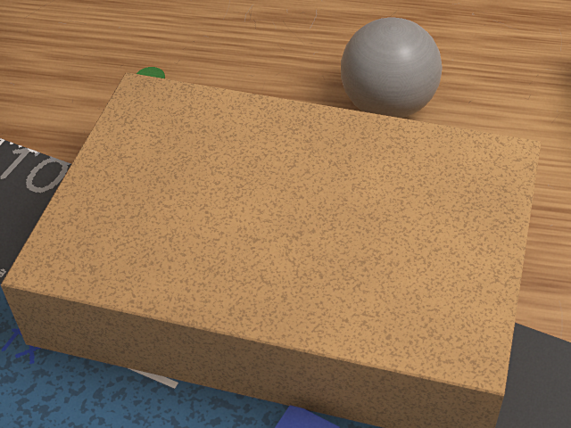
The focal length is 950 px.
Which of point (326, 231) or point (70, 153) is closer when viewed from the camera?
point (326, 231)

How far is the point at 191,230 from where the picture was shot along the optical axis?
430 mm

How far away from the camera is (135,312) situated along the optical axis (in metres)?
0.401

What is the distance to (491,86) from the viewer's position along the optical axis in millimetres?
562

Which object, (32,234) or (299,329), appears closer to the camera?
(299,329)

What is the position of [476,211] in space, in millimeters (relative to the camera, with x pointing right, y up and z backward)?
(88, 1, -433)

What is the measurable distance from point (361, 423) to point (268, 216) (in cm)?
10.2

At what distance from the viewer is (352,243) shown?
423 millimetres

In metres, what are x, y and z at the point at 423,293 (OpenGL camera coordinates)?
(0.059, -0.034, -0.403)

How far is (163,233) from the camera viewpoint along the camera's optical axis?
1.410ft

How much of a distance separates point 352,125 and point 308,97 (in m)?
0.093

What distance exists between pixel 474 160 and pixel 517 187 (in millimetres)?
25

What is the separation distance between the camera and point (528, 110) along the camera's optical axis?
547 mm

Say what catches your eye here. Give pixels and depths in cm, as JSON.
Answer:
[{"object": "ball", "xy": [391, 68], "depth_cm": 50.3}]

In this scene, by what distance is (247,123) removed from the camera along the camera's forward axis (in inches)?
18.73

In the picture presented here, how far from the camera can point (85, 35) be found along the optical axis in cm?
60.5

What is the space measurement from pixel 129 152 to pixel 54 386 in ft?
0.386

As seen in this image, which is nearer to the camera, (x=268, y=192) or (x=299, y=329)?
(x=299, y=329)
